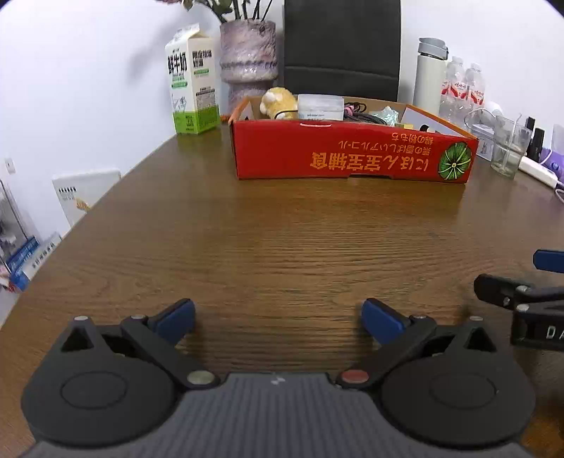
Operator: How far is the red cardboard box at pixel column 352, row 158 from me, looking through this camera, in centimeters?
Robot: 28.4 centimeters
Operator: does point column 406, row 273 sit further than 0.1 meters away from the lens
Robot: yes
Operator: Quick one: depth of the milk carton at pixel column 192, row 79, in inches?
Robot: 16.2 inches
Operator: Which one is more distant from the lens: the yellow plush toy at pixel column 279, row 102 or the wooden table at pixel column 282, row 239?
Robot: the yellow plush toy
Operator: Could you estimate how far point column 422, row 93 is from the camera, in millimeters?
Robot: 444 millimeters
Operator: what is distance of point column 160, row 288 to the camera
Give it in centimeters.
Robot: 17.2 centimeters
